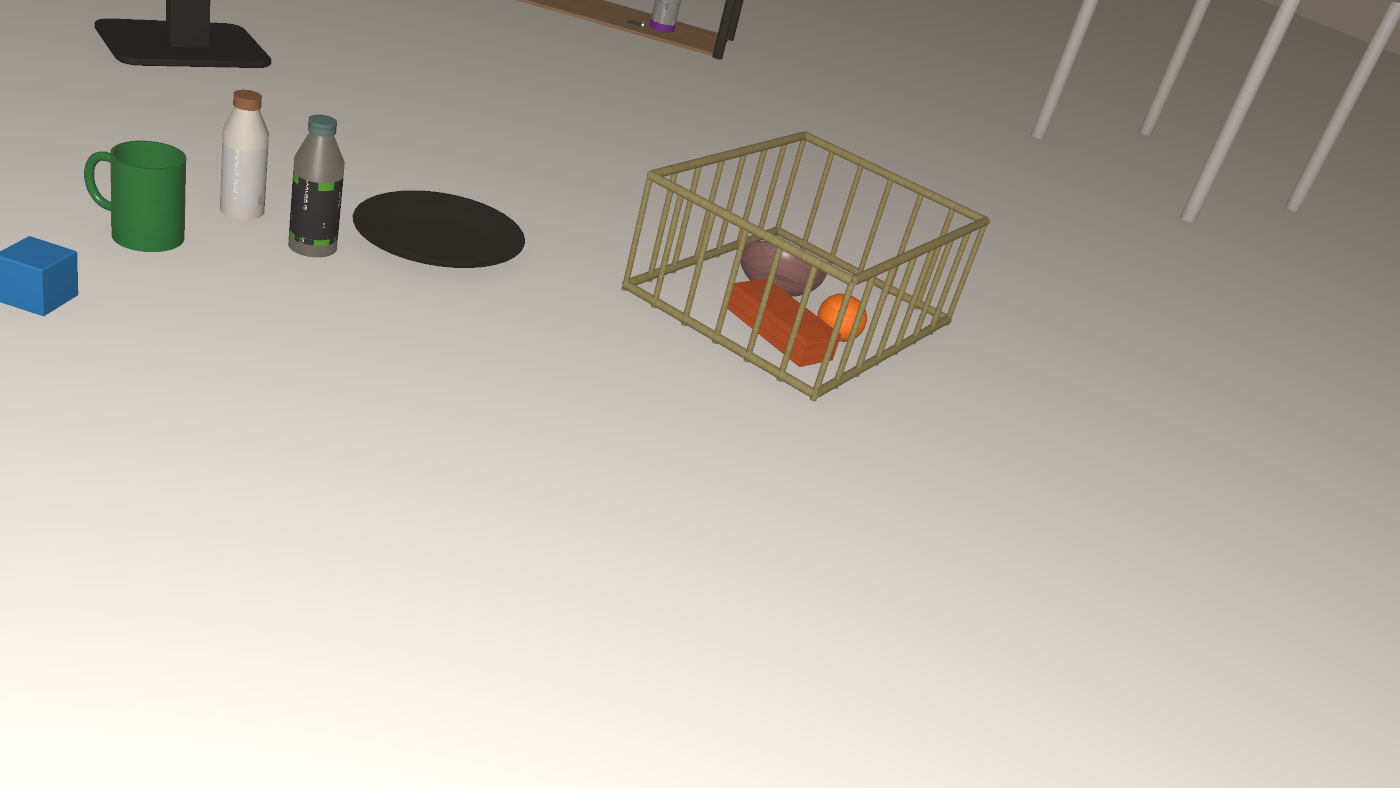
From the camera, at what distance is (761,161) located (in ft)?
5.373

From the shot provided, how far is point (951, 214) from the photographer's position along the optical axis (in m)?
1.604

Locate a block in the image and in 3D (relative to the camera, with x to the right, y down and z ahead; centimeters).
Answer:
(38, 275), at (-62.4, -11.2, 116.7)

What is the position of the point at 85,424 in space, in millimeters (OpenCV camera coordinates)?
(-531, 26, 1070)

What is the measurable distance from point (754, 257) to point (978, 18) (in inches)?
81.23

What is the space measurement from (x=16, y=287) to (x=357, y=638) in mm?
544

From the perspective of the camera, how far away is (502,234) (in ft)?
5.076

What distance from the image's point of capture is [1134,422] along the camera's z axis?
154.3cm

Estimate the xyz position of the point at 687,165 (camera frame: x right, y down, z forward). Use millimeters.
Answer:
(-15, -275, 1492)

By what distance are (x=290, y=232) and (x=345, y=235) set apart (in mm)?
80

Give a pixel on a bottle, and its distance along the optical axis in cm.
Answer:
(316, 190), 136.8 cm

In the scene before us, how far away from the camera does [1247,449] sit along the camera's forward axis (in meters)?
1.553

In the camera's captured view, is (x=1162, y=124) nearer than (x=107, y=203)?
No

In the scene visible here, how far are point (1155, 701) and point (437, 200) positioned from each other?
1.025 meters

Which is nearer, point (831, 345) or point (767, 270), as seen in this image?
point (831, 345)

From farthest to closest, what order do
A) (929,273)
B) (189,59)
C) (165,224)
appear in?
(189,59), (929,273), (165,224)

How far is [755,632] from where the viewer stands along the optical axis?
41.15 inches

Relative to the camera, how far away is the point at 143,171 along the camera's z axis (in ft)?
4.222

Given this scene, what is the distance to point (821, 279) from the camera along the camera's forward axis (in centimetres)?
159.7
